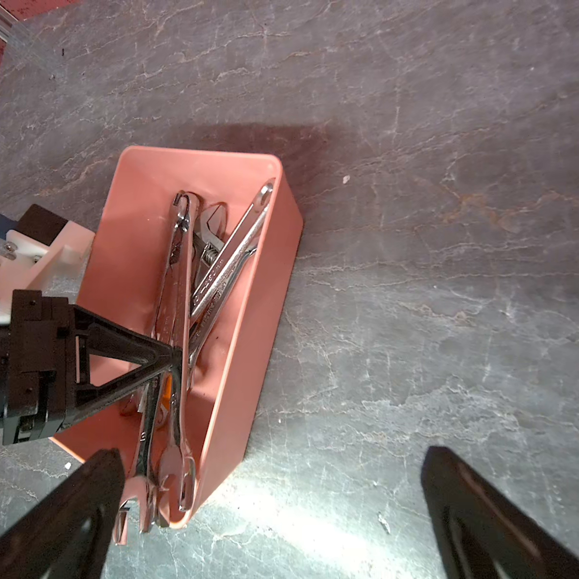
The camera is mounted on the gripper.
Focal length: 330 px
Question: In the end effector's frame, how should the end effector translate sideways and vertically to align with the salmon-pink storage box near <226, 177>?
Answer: 3.7 centimeters left, then 4.1 centimeters up.

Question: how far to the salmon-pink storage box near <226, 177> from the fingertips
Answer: About 22.6 centimeters.

